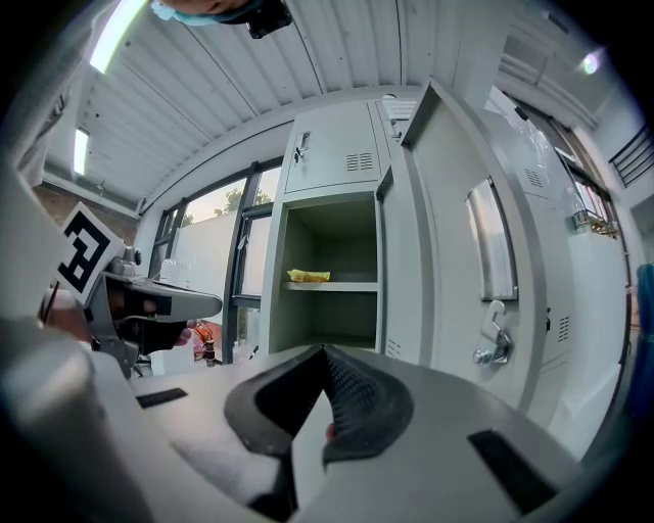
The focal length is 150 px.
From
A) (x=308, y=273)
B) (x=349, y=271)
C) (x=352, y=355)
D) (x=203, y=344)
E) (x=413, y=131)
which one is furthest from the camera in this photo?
(x=203, y=344)

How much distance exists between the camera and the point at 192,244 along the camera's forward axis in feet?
5.524

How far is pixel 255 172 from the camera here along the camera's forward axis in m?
1.508

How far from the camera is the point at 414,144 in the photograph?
177 millimetres

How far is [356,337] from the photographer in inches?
24.45

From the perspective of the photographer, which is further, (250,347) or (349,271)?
(250,347)

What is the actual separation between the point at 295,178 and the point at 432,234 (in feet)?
1.271

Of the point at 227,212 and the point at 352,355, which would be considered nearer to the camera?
the point at 352,355

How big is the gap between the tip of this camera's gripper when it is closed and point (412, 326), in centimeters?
12.7

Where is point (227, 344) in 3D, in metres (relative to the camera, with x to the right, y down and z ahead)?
(-0.896, 0.719, 1.155)

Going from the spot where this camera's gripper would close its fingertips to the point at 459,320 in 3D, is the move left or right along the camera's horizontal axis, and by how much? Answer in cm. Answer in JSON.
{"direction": "right", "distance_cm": 12.4}

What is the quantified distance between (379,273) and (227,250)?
5.319 ft

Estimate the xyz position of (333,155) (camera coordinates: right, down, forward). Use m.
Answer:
(0.018, -0.310, 0.386)

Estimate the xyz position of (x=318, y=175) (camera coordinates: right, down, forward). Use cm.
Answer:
(-2.4, -24.2, 38.3)

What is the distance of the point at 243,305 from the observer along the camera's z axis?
1192mm

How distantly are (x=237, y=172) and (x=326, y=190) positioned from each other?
6.704ft

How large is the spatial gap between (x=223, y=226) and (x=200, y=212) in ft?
2.504

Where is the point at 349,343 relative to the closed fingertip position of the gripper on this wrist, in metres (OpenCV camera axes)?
(0.092, 0.242, 0.431)

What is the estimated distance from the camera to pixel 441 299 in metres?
0.137

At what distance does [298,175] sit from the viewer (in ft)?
1.319

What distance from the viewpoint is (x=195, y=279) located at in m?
1.537

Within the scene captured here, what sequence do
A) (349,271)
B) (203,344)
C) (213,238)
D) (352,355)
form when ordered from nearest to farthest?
1. (352,355)
2. (349,271)
3. (203,344)
4. (213,238)

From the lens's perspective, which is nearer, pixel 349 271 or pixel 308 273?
pixel 308 273

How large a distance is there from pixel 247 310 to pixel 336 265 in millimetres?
1063

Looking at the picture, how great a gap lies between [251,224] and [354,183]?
1324 mm

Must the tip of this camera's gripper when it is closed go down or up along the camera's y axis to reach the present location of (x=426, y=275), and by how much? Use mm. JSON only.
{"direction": "up", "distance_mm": 41}

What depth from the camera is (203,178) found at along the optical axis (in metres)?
1.702
